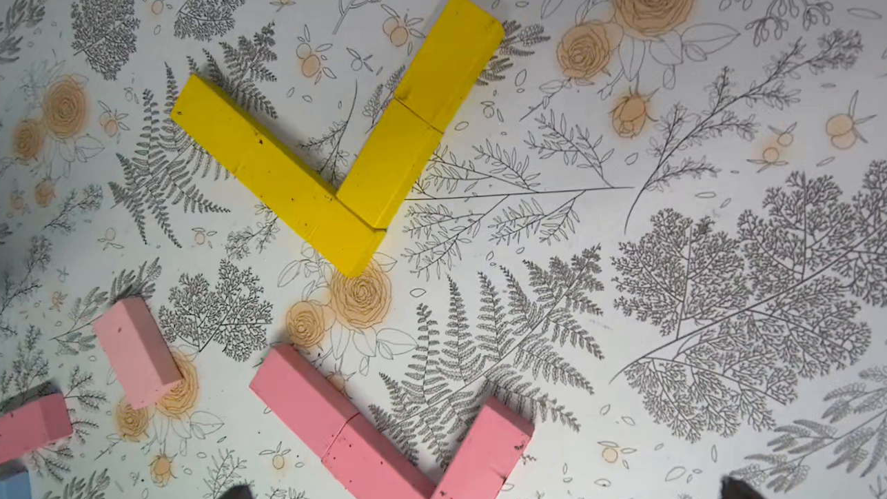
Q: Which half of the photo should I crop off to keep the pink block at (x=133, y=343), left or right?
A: Right.
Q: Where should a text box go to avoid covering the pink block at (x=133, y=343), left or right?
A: Right.
